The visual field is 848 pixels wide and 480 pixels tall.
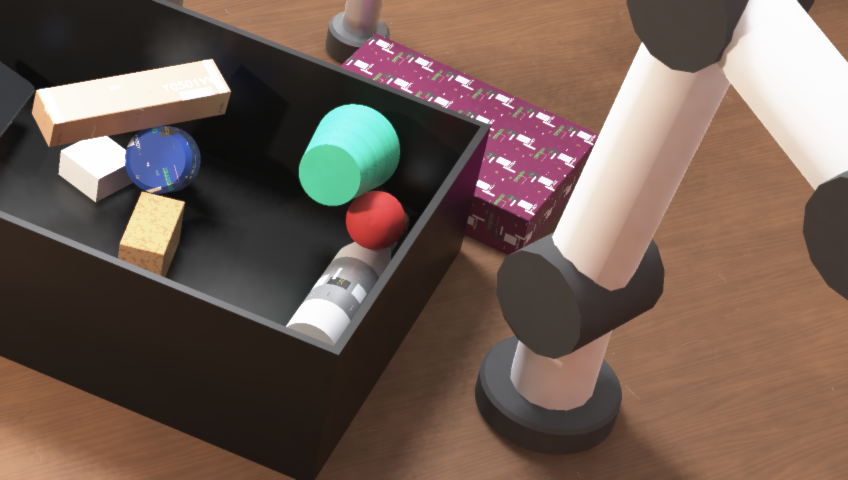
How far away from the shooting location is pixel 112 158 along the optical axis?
8.213 ft

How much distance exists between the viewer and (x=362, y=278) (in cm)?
238.9

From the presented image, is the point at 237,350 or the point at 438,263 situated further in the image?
the point at 438,263

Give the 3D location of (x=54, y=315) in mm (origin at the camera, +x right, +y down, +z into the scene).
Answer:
(-347, 71, 2242)

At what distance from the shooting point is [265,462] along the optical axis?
224.8 centimetres

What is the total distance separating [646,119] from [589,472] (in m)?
0.41

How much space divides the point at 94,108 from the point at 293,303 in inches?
11.05

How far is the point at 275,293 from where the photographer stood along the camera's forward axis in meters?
2.44

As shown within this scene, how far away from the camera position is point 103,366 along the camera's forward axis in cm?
225.6

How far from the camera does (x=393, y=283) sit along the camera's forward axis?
2255 mm

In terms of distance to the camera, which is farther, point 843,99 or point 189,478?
point 189,478

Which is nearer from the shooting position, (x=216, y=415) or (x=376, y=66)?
(x=216, y=415)

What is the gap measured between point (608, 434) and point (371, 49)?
1.908 feet

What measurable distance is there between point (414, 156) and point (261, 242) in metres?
0.18

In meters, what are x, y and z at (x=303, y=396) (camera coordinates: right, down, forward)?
(-0.110, 0.143, 2.181)

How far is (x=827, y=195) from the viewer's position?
186.2 centimetres

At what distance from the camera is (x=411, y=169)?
2.50 metres
